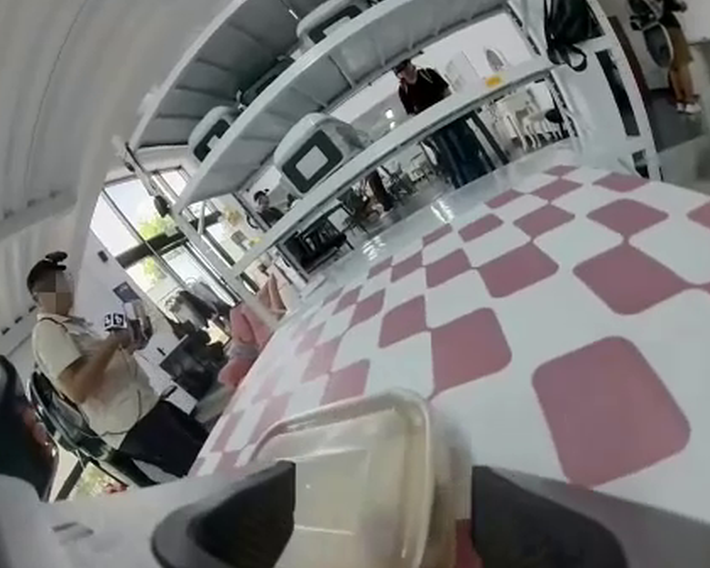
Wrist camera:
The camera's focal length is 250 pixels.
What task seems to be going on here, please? The gripper appears to be picking up or setting down a clear plastic container on the table.
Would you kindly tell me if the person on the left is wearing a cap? Yes, the person on the left is wearing a dark cap.
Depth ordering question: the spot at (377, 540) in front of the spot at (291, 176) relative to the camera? yes
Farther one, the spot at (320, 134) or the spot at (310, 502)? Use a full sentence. Between the spot at (320, 134) and the spot at (310, 502), the one lying at greater depth is the spot at (320, 134).
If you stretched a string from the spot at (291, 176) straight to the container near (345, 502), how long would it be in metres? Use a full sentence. The segment joining the spot at (291, 176) and the container near (345, 502) has a length of 1.266 meters.
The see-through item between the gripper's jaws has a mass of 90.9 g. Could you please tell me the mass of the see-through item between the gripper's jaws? Its mass is 90.9 g.
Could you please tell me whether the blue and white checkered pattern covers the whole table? The checkered pattern on the table is actually a reddish pink and white, not blue and white.
